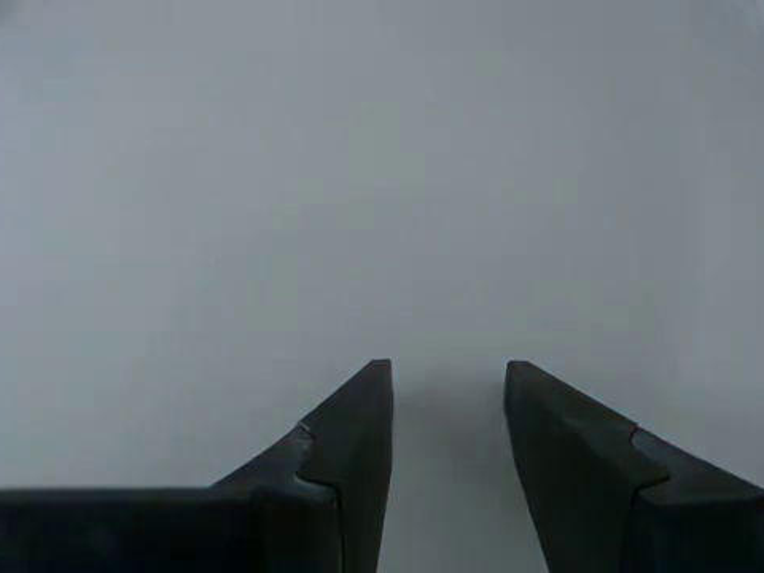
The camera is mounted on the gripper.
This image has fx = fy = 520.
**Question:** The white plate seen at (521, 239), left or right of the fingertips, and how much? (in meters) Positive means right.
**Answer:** 0.018

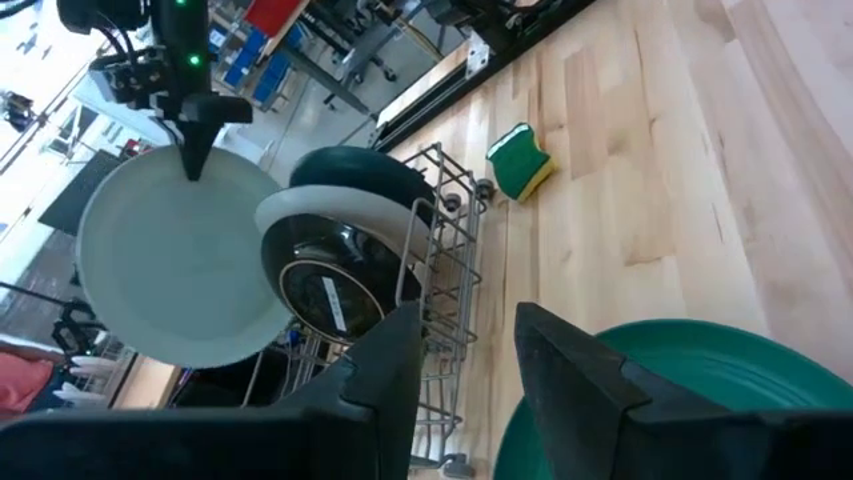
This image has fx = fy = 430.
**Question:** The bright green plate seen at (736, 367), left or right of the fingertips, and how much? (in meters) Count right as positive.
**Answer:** 0.186

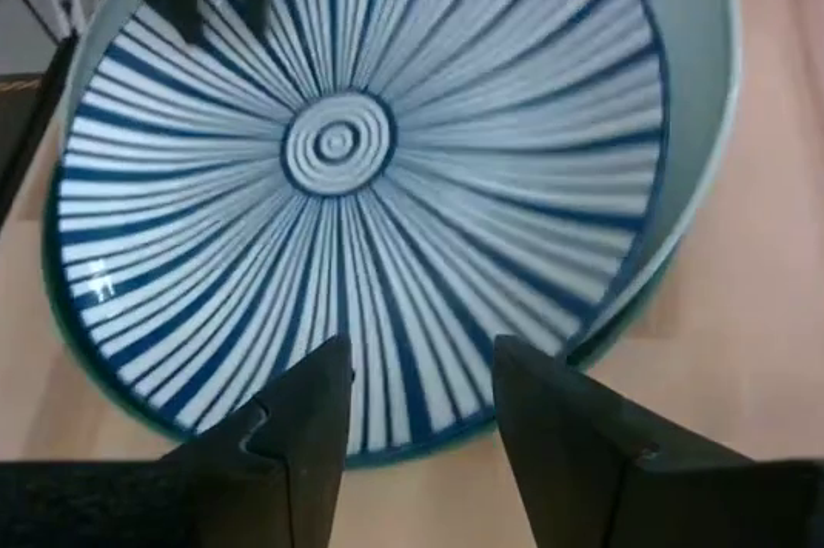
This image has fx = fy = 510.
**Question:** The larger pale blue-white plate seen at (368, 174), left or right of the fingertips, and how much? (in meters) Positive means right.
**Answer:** -0.018

